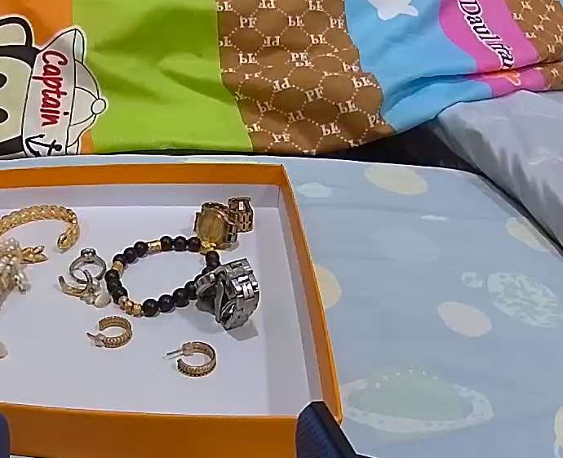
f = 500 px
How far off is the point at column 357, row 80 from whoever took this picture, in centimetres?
Approximately 46.0 cm.
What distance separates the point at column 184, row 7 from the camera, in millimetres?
Approximately 471 mm.
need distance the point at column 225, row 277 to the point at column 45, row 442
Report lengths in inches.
Approximately 4.2 in.
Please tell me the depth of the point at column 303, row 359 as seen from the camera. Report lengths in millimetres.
Approximately 217 mm.
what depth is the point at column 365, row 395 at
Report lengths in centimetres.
Approximately 20.2 cm.
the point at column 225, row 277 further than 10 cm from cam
Yep.
